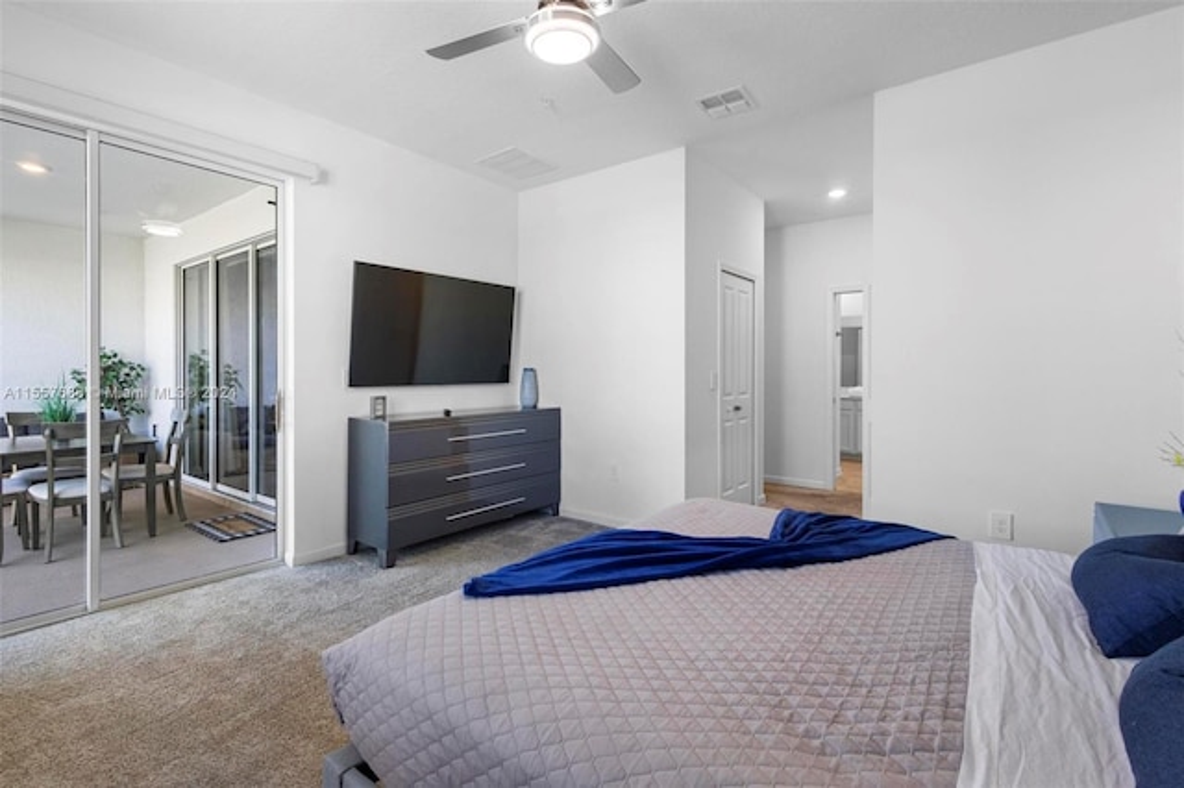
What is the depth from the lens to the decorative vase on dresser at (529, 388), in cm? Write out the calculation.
Opposite edges: (529, 367), (529, 409)
Real size across the line of sight ~ 34.7 cm
Size in the image = 409 - 367 = 42 px
Focal length ~ 570 px
Distance = focal length * real size / size in the image = 570 * 34.7 / 42 = 470.9 cm
